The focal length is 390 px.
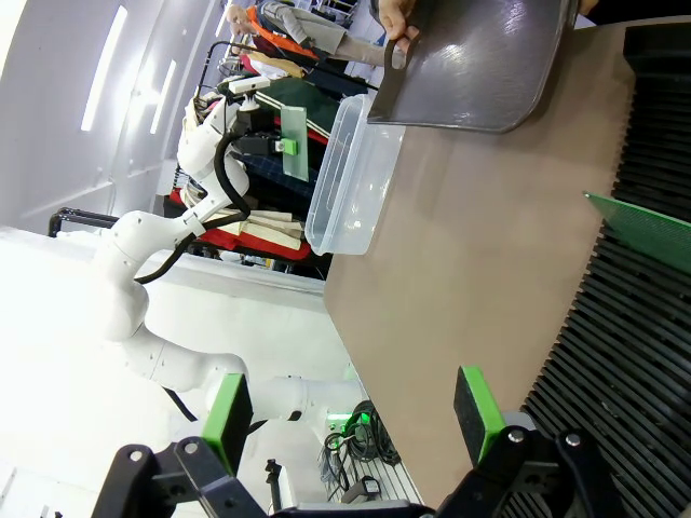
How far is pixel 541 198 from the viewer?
359 mm

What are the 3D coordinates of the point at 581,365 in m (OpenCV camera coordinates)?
(0.182, 0.076, 0.259)

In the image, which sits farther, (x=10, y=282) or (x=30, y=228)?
(x=30, y=228)

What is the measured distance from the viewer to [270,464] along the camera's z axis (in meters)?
1.277

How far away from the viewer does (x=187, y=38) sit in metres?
4.618

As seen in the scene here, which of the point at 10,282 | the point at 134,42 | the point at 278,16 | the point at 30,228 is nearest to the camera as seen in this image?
the point at 10,282

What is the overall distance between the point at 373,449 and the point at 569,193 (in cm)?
71.1

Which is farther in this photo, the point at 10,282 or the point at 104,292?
the point at 10,282

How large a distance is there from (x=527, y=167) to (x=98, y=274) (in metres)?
0.727

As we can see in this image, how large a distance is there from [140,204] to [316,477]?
505.9 centimetres

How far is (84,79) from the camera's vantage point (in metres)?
2.347

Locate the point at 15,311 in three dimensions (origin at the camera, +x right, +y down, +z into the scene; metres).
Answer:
(-1.857, 0.246, 1.619)

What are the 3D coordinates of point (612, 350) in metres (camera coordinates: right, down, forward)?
(0.193, 0.060, 0.233)

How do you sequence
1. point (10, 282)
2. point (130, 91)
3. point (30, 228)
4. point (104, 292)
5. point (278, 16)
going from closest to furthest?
point (104, 292)
point (10, 282)
point (30, 228)
point (278, 16)
point (130, 91)

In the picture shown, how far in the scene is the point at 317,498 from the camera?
102.8 cm

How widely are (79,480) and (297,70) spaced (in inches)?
145.70

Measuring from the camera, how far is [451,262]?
49.7 centimetres

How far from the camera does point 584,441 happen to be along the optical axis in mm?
85

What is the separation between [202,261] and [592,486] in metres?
2.302

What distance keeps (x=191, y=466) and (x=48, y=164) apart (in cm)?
311.9

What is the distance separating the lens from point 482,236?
446 millimetres

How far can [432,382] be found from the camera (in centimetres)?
48.0

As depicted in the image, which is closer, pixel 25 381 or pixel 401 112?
pixel 401 112
